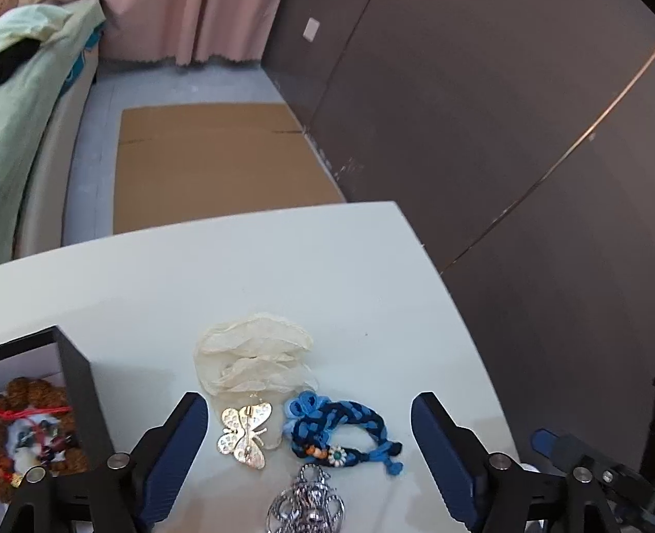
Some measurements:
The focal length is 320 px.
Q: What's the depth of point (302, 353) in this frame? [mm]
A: 189
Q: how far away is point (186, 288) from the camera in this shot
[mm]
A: 201
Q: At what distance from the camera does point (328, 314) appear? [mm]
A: 229
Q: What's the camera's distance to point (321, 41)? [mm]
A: 952
